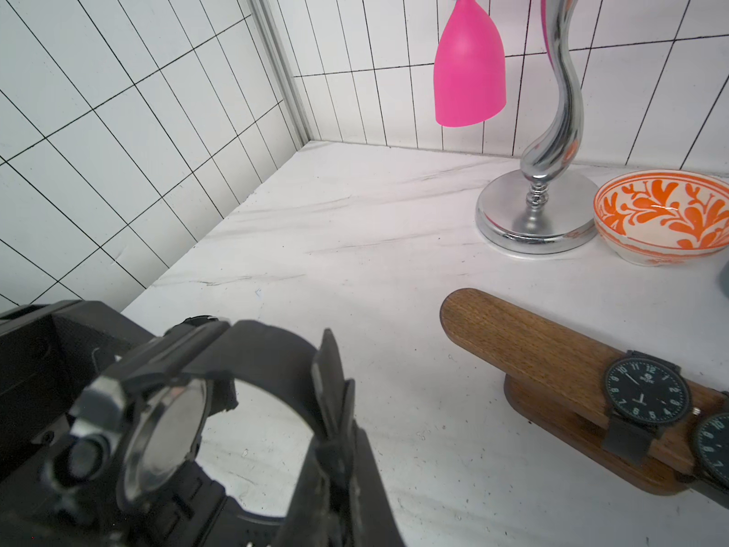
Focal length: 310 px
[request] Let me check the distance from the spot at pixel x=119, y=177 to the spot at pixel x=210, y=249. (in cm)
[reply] 19.3 cm.
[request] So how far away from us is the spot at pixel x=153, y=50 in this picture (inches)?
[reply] 20.1 in.
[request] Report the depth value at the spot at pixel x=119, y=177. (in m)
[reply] 0.517 m.
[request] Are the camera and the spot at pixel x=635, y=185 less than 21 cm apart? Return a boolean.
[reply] False
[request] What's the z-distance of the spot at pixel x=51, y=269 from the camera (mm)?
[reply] 474 mm.
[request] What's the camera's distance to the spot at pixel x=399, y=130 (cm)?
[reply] 65.8 cm.
